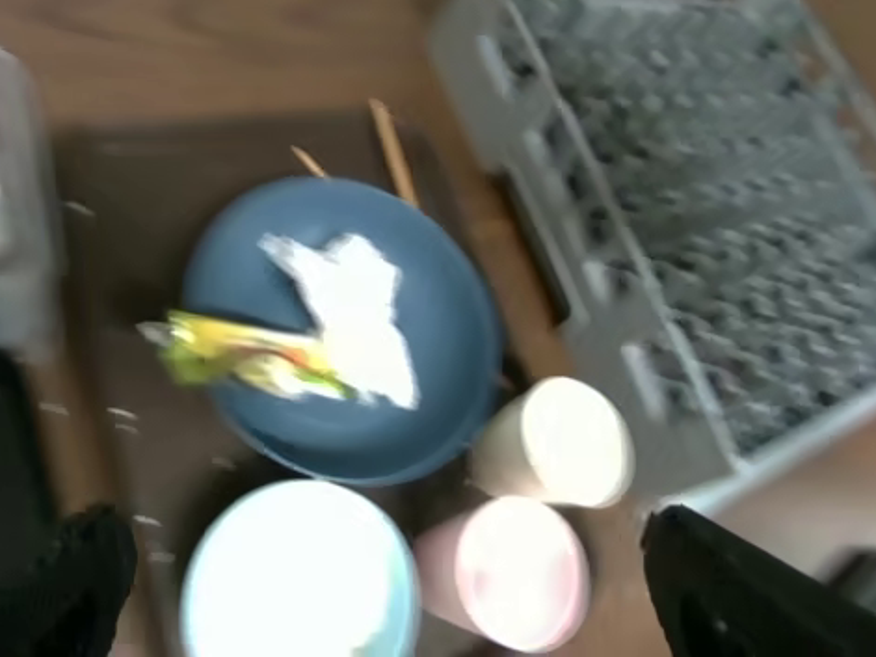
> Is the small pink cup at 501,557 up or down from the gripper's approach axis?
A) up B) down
B
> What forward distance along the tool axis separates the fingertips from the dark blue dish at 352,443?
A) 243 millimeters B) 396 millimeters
A
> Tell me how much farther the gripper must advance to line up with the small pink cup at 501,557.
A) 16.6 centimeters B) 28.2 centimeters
A
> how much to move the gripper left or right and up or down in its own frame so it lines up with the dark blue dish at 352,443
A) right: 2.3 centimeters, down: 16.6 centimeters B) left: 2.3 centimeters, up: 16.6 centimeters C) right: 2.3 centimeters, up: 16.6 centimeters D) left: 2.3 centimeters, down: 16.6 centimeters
D
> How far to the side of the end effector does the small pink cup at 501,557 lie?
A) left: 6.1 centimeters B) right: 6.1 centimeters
B
